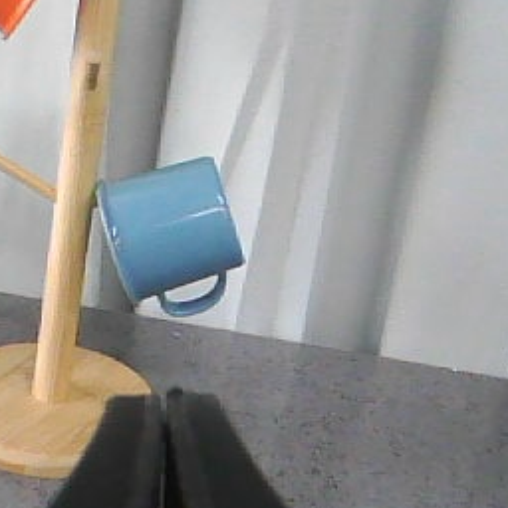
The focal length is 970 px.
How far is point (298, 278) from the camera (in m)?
0.71
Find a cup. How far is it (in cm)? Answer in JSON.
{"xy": [169, 221], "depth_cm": 51.8}
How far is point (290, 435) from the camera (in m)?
0.60
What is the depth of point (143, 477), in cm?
9.2
